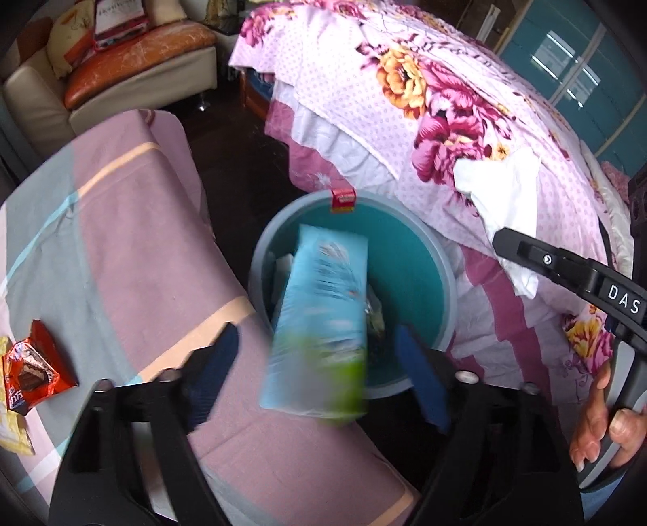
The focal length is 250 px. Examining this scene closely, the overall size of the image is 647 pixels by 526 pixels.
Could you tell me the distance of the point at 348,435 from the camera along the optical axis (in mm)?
146

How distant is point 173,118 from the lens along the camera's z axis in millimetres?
341

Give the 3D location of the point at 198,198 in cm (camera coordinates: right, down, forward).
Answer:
(-20.5, -11.2, 38.7)

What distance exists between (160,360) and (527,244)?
0.243 m

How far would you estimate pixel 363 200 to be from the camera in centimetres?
29.8

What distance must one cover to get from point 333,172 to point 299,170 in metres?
0.087

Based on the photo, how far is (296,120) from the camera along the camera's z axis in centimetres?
43.9

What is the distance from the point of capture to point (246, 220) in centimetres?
79.2

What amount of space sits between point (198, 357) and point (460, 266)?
0.359 metres

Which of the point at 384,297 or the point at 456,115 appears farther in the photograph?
the point at 384,297

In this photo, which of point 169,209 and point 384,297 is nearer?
point 169,209

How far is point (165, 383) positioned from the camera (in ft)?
0.211

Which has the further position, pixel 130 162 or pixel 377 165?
pixel 377 165

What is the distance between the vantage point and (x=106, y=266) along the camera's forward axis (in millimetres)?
149

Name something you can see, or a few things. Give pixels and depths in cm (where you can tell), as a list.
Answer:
- covered table [133, 251]: 15.9 cm
- floral bedspread [466, 133]: 24.3 cm
- light-blue packet [324, 315]

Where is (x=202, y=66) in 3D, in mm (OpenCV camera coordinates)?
(-455, -788, 678)

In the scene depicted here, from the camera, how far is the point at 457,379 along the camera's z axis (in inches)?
2.70

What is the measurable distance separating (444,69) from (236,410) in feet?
1.576
